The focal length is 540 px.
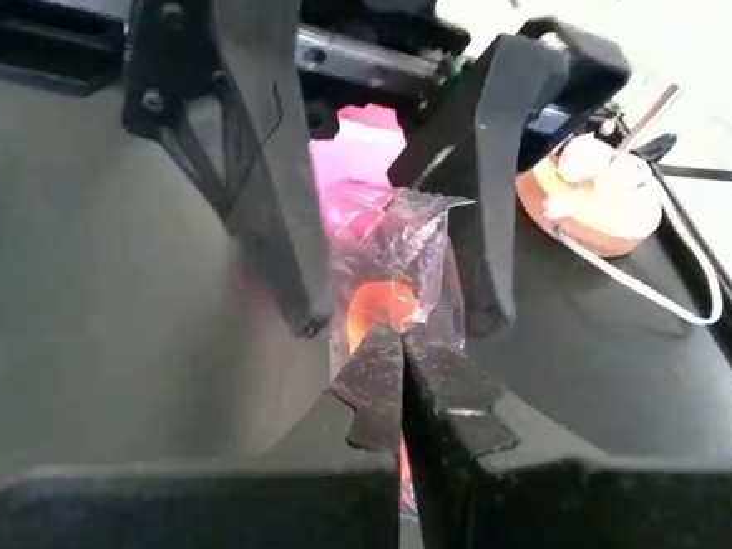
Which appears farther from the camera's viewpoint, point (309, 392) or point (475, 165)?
point (309, 392)

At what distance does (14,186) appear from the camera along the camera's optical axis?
370 mm

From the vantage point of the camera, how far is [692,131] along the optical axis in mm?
2514

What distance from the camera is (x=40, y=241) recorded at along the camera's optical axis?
0.351 meters

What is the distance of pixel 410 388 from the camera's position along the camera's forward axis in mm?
89

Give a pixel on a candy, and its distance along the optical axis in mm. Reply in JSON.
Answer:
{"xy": [385, 286], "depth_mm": 112}

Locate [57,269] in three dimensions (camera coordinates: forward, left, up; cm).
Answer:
(34.2, 20.2, 0.3)

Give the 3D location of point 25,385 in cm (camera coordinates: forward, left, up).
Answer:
(29.6, 19.3, -6.3)

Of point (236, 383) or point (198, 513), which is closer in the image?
point (198, 513)

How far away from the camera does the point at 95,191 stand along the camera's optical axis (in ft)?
1.271

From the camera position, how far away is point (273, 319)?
370mm

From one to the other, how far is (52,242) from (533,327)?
14.19 inches

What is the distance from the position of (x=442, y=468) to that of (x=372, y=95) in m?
0.126

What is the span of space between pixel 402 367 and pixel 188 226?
1.118 feet

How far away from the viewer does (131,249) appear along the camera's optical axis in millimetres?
369

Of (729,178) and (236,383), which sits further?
(729,178)

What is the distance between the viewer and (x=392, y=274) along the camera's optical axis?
11.2cm

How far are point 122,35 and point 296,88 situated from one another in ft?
0.197
